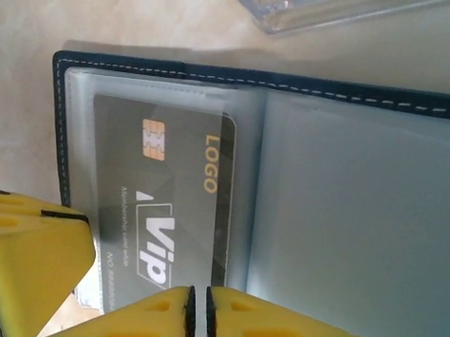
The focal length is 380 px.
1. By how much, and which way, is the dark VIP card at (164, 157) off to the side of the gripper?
left: 1.0 cm
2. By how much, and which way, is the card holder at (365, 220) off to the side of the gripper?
right: 3.5 cm
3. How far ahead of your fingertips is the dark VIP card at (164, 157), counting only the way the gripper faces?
about 2.5 cm
